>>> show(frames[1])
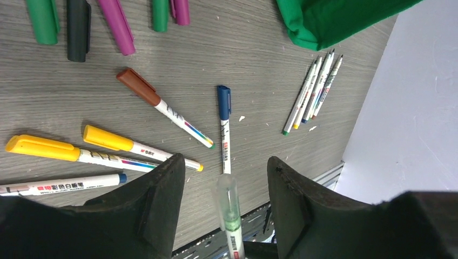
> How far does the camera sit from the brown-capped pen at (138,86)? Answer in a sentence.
The photo places the brown-capped pen at (138,86) at a depth of 0.192 meters.
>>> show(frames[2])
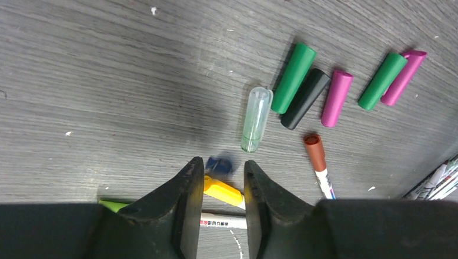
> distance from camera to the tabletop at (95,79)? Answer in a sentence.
The photo places the tabletop at (95,79) at a depth of 0.114 meters.
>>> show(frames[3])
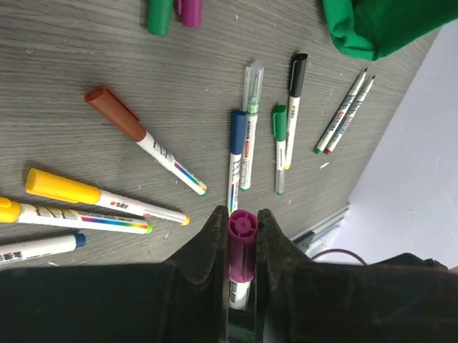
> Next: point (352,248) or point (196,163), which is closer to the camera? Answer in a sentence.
Out of point (352,248) and point (196,163), closest to the camera is point (196,163).
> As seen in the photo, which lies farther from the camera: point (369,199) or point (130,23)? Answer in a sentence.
Between point (369,199) and point (130,23), the object deeper in the scene is point (369,199).
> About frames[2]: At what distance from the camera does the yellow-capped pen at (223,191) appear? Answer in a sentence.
The yellow-capped pen at (223,191) lies at roughly 0.181 meters from the camera.
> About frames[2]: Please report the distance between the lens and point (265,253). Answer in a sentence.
The depth of point (265,253) is 0.061 meters.
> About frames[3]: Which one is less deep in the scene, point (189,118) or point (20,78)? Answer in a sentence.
Of the two, point (189,118) and point (20,78), the one nearest the camera is point (20,78).
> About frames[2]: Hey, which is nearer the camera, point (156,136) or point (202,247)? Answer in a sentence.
In the comparison between point (156,136) and point (202,247), the closer to the camera is point (156,136).
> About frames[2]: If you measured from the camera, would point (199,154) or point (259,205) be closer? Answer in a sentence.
Between point (199,154) and point (259,205), the one closer to the camera is point (259,205).
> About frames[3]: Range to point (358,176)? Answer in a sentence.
The z-distance from the camera to point (358,176) is 0.710 meters.
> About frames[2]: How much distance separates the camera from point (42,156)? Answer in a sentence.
From the lens, point (42,156) is about 0.126 meters away.
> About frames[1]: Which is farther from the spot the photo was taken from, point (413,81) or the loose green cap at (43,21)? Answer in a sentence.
Checking point (413,81) against the loose green cap at (43,21), the farther from the camera turns out to be point (413,81).
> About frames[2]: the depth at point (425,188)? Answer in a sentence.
Looking through the camera, point (425,188) is about 0.355 meters away.
